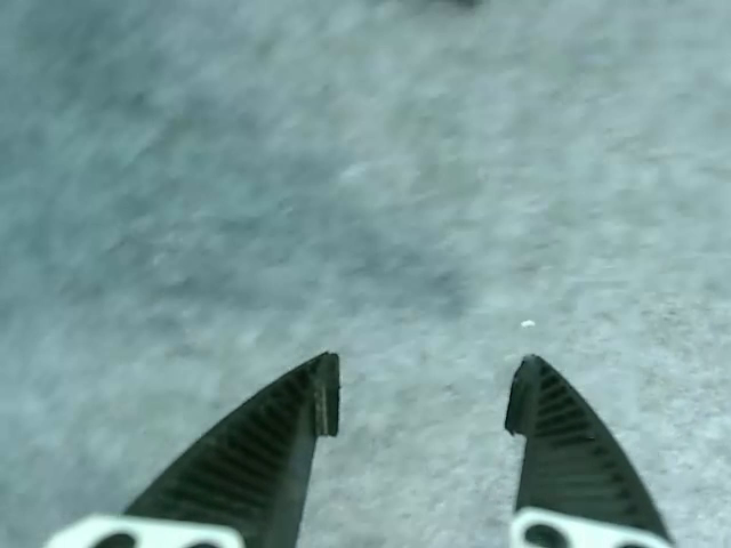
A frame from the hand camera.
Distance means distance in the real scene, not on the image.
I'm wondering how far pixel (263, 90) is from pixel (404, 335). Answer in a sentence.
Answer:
The Euclidean distance from pixel (404, 335) to pixel (263, 90) measures 2.8 inches.
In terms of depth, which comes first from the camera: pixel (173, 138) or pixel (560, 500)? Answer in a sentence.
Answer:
Between pixel (560, 500) and pixel (173, 138), the nearer to the camera turns out to be pixel (560, 500).
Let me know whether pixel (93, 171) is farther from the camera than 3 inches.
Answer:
yes
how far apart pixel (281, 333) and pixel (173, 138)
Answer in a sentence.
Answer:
The straight-line distance between pixel (281, 333) and pixel (173, 138) is 2.2 inches.
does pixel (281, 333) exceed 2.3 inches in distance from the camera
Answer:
yes
